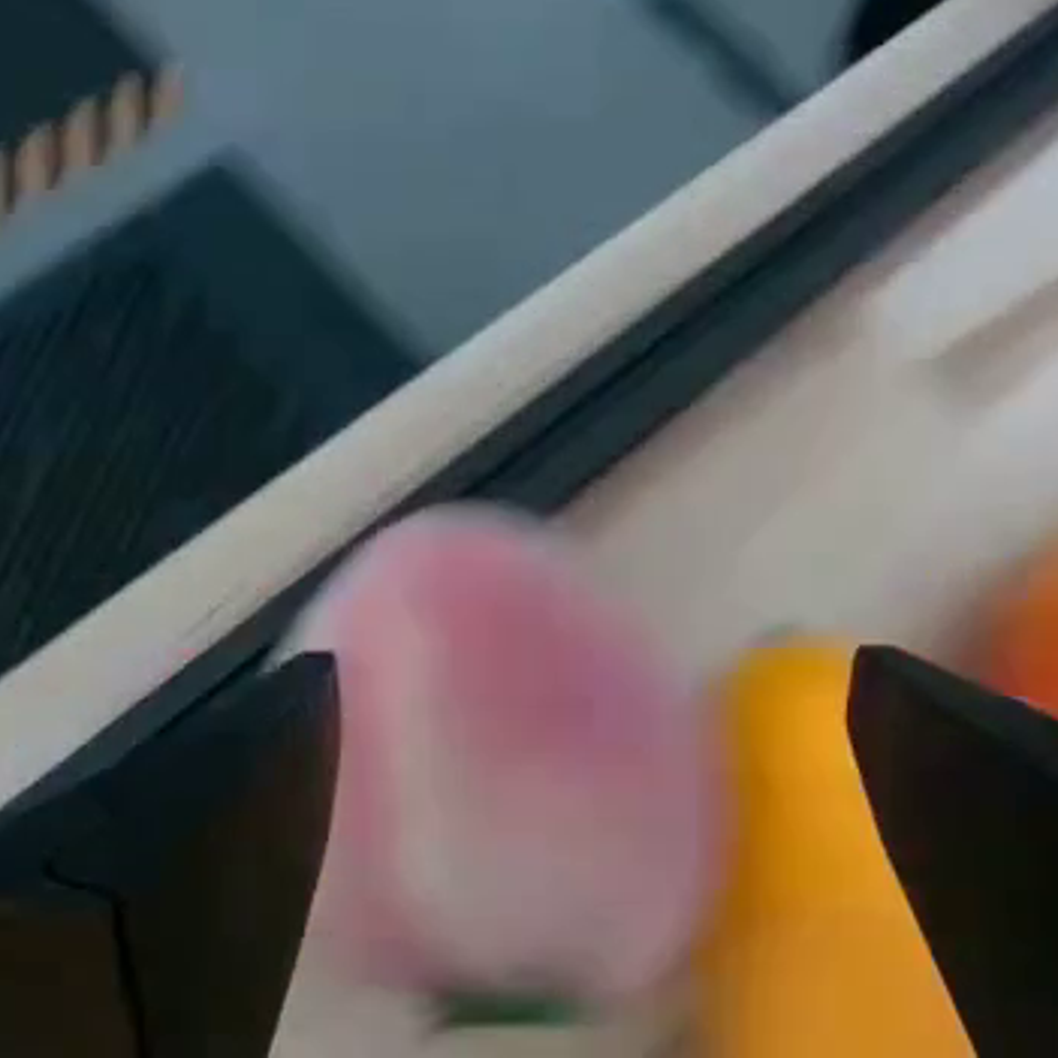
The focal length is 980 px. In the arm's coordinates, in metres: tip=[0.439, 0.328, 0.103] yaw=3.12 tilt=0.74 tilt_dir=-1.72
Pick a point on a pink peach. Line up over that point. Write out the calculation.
Pink peach: at (498, 764)
Spot straight below the gripper: (563, 731)
Gap right in the image ≈ -0.009 m
Gap up in the image ≈ -0.004 m
Image right, in the arm's axes = (cos(yaw), sin(yaw)) = (cos(3.12), sin(3.12)) = (-1.000, 0.022)
Image up, in the arm's axes = (-sin(yaw), cos(yaw)) = (-0.022, -1.000)
Move = gap right * image right + gap up * image up = -0.009 * (-1.000, 0.022) + (-0.004) * (-0.022, -1.000) = (0.009, 0.004) m
Target = tip + move = (0.439, 0.328) + (0.009, 0.004) = (0.448, 0.332) m
Distance to move = sqrt(0.009^2 + 0.004^2) = 0.010 m
Lined up already (within 0.02 m)? 0.010 < 0.02, so yes
